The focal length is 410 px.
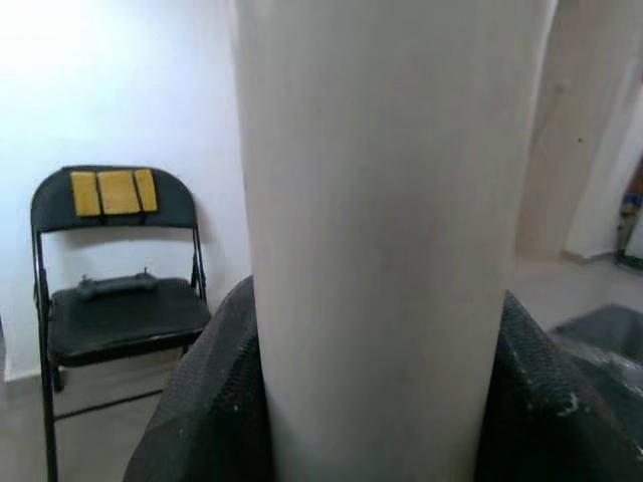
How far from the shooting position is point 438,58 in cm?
5.0

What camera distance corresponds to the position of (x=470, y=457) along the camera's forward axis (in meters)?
0.064

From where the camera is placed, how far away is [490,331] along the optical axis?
58 mm

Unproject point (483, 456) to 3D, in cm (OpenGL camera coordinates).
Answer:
(2.6, -3.5, -6.4)

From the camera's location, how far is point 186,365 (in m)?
0.062

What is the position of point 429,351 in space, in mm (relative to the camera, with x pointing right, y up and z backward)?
(15, -15, -54)

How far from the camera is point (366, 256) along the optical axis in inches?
2.07

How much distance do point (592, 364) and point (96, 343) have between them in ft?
3.118

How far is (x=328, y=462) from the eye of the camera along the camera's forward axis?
0.060 meters

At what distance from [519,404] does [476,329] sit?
0.038 feet

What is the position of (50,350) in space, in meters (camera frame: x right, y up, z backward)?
(-0.607, -0.259, -0.914)

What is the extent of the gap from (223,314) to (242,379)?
0.054 ft

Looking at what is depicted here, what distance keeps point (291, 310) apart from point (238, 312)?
17mm

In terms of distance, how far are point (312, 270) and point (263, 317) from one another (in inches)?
0.47

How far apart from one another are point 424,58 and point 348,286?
1.19 inches

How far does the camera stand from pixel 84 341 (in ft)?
3.057

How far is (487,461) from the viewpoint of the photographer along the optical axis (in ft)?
0.205

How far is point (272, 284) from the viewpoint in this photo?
0.058m
